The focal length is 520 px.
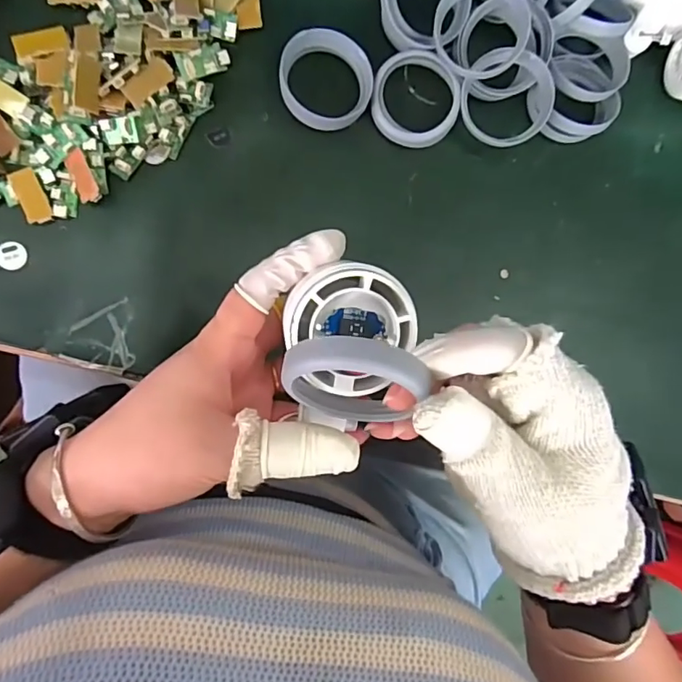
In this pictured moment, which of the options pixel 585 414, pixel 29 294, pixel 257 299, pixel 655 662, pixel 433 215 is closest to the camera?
pixel 585 414

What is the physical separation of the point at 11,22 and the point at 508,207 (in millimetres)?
340

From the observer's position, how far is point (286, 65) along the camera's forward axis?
1.064 ft

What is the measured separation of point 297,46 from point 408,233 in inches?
5.37

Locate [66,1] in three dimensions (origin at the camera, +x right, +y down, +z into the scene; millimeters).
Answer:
(-171, -211, 323)

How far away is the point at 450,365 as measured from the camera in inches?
7.68

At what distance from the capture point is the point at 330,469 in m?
0.216

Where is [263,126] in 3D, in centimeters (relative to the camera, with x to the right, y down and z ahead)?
(-5.0, -13.9, 33.5)

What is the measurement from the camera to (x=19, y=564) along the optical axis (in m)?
0.232

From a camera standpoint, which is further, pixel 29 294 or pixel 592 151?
pixel 592 151

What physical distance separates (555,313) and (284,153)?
215mm

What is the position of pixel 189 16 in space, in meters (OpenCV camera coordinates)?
(-0.093, -0.199, 0.317)

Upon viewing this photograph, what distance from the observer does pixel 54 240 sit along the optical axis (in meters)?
0.316

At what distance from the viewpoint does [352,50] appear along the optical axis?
1.093 ft

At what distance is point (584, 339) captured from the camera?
0.367 m

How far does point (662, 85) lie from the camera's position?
0.381 metres

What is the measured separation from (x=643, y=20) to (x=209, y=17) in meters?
0.295

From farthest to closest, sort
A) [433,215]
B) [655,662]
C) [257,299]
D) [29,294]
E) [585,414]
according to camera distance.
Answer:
[433,215] → [29,294] → [655,662] → [257,299] → [585,414]

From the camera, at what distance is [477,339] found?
19.7 cm

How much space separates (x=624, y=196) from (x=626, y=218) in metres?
0.016

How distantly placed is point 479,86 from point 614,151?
0.375ft

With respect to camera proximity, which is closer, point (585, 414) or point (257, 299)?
point (585, 414)

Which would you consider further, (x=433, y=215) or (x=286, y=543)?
(x=433, y=215)
